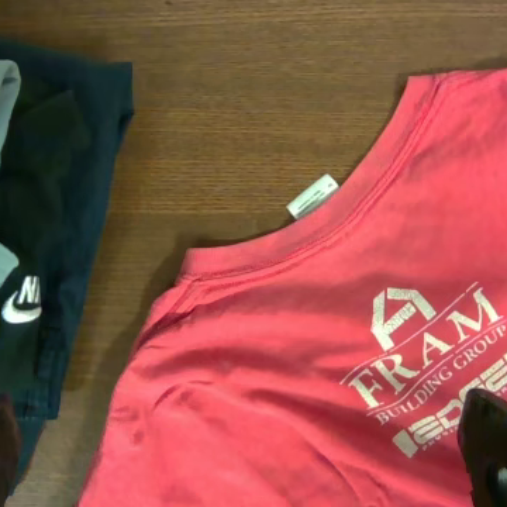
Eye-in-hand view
Query: If the small white tag seen at (314, 196) drifted to the right in the image, would it gain clearance from the logo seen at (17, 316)?
Result: yes
Query: To get the logo more centred, should the arm rotate the camera a bit left?
Result: yes
Query: Which way should the navy garment seen at (97, 82) slide to get farther from the centre of the photo, right or left?
Result: left
Query: With a dark bar growing down from the image's top, would the small white tag seen at (314, 196) stay uncovered longer than the logo?
Result: no
